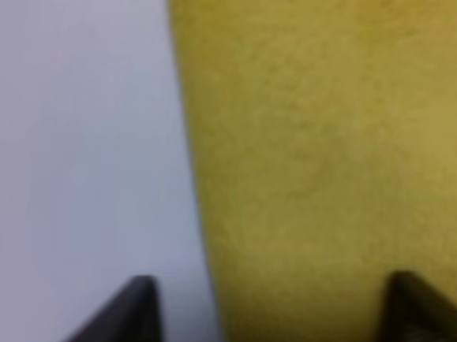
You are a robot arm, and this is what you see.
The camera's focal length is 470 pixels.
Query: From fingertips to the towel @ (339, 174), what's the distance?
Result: Around 4.1 centimeters, I'd say.
